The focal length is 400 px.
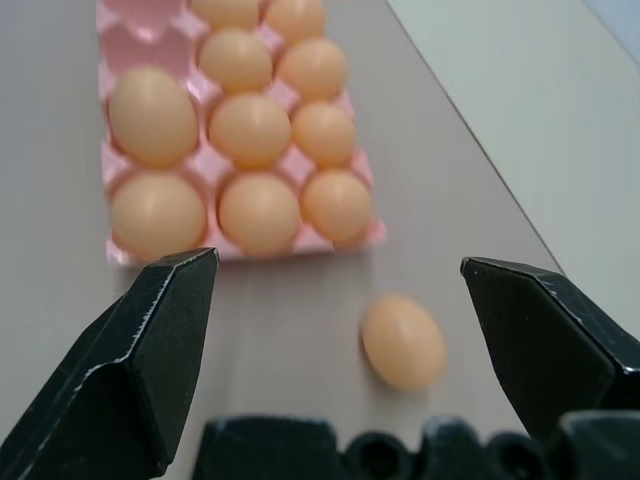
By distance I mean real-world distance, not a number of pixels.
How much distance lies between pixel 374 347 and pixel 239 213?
0.092 m

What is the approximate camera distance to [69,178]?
7.84 inches

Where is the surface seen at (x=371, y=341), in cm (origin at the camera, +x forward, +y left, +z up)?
(19.6, -2.8, -5.1)

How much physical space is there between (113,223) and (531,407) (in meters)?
0.160

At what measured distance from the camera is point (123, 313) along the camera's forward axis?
0.206 feet

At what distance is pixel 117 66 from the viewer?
20.8 centimetres

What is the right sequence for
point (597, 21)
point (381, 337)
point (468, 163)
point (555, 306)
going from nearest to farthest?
point (555, 306), point (381, 337), point (468, 163), point (597, 21)

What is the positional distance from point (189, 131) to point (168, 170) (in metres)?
0.021

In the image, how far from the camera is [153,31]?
0.224 meters

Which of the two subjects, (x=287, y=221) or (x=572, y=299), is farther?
(x=287, y=221)

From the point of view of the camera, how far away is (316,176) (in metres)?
0.209

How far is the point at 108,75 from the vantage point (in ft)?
0.628

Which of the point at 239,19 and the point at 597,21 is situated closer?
the point at 239,19

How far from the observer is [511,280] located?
0.261ft

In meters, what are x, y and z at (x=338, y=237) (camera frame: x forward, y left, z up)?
(0.201, -0.012, 0.001)

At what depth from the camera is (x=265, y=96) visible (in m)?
0.204

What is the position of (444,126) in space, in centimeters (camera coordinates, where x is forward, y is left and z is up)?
(31.6, -10.4, 9.1)

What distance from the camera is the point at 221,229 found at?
0.186 meters

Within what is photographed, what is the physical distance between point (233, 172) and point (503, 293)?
145mm

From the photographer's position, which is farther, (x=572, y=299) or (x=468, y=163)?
(x=468, y=163)

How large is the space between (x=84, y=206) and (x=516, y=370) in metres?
0.199

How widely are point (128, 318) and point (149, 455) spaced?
0.024m

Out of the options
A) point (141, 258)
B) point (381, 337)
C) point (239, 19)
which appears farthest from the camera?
point (239, 19)
